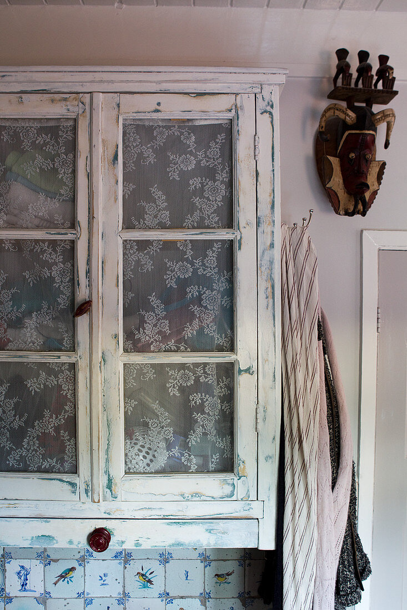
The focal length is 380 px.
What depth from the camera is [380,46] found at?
1.27m

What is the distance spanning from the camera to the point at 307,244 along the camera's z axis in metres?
1.10

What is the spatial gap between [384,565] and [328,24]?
1807 millimetres

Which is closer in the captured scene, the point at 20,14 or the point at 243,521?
the point at 243,521

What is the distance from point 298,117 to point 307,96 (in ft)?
0.25

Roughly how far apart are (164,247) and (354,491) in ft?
3.05

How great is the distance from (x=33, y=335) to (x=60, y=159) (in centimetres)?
48

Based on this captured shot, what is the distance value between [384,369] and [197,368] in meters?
0.70

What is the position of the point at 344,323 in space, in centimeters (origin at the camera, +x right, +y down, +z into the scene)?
(48, 6, 131)

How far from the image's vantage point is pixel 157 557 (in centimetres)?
130

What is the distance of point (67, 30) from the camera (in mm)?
1223

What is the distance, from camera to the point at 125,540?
3.34 ft

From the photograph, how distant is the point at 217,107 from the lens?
101 cm

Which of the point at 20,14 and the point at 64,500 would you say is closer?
the point at 64,500

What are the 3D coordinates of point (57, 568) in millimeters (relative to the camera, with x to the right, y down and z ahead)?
(-496, 894, 1301)

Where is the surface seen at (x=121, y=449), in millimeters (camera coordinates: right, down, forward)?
(-215, 381, 1009)

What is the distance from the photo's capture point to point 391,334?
1.31 m

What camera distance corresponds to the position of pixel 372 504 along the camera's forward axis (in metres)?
1.29

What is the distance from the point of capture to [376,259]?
51.3 inches

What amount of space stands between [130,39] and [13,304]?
0.92 meters
